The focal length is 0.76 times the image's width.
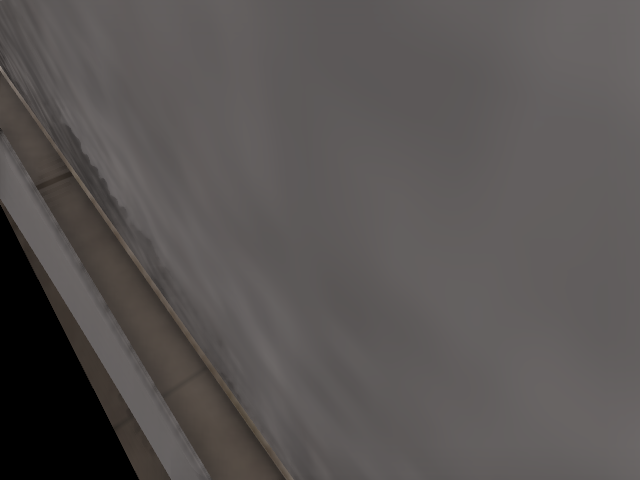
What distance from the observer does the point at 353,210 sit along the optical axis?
204 mm

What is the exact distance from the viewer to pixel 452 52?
0.124 meters

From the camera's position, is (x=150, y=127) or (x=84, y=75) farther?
(x=84, y=75)

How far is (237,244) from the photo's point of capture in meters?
0.371

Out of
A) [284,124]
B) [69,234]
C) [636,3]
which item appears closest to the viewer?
[636,3]

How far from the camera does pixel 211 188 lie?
0.355m

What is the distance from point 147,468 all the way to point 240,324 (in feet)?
1.725

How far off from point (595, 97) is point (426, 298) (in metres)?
0.106

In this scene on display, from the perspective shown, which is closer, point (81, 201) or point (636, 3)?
point (636, 3)

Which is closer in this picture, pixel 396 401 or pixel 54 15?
pixel 396 401

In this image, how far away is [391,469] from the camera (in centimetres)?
33.4

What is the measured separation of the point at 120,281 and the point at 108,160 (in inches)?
20.62

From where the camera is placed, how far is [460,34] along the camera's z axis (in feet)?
0.392

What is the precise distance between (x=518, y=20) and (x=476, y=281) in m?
0.083

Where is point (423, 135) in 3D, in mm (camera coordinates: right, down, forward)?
(31, -32, 147)

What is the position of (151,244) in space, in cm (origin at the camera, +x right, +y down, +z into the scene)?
(-26.5, 0.7, 77.0)

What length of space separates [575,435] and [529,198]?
0.085 m

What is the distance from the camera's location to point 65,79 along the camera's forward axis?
2.163 ft

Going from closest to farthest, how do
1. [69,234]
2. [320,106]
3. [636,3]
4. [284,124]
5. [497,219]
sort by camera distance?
1. [636,3]
2. [497,219]
3. [320,106]
4. [284,124]
5. [69,234]

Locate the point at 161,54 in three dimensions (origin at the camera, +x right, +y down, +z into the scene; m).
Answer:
(-0.098, -0.114, 0.301)

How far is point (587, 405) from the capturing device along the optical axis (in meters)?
0.147

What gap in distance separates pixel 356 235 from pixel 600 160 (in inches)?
4.57

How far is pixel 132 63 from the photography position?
1.188 ft
